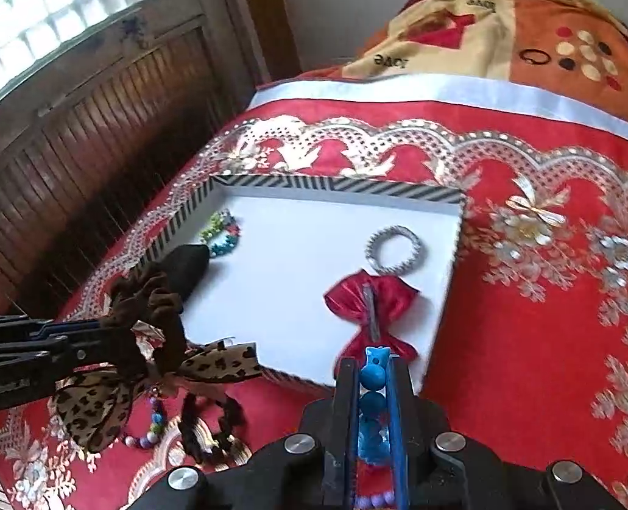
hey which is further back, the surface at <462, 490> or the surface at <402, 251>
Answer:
surface at <402, 251>
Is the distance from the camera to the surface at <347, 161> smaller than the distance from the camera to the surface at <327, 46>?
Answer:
Yes
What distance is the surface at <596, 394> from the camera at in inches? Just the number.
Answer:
8.4
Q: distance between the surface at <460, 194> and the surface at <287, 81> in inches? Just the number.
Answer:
15.6
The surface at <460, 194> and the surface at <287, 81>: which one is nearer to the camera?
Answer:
surface at <460, 194>
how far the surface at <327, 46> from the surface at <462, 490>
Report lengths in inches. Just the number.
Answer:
38.3
